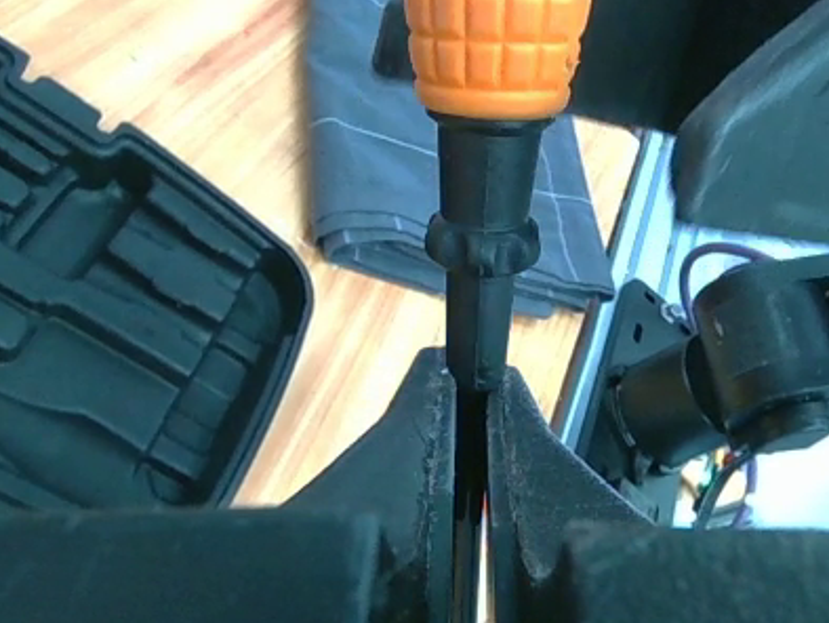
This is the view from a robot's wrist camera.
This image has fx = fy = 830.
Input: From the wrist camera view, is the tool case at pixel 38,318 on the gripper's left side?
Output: yes
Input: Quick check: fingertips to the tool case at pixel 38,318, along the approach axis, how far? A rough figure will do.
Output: 9 centimeters
